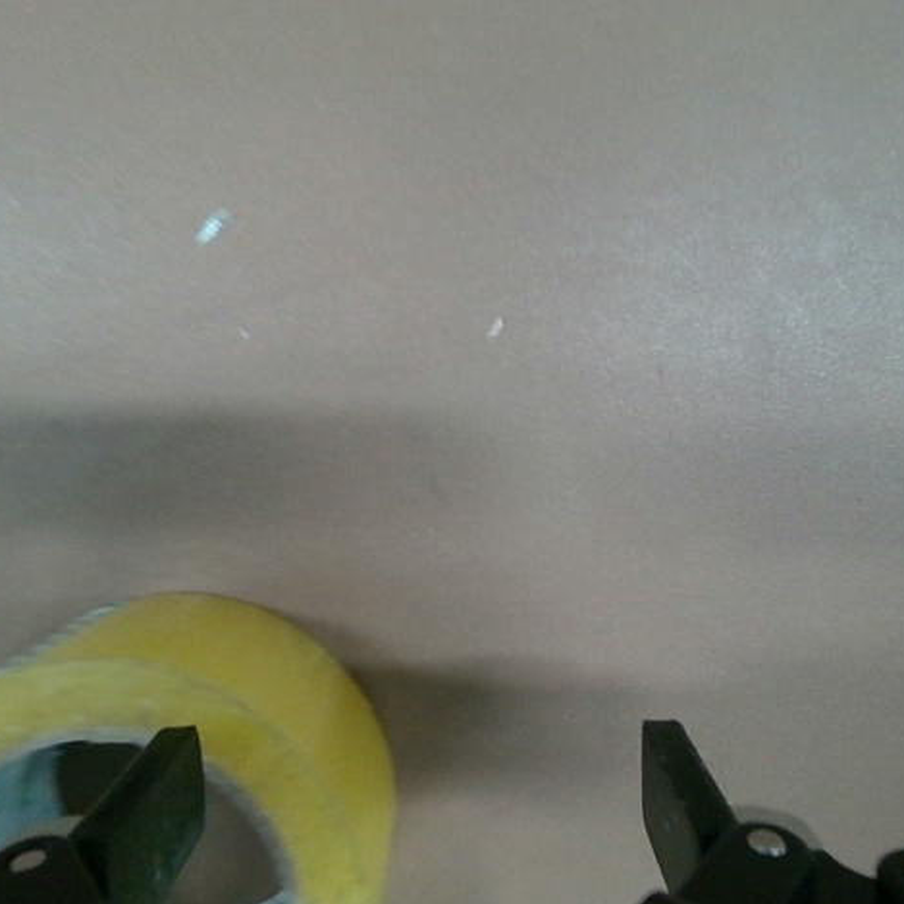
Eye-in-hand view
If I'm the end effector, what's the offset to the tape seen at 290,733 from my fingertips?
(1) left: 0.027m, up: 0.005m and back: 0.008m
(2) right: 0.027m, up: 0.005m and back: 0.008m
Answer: 1
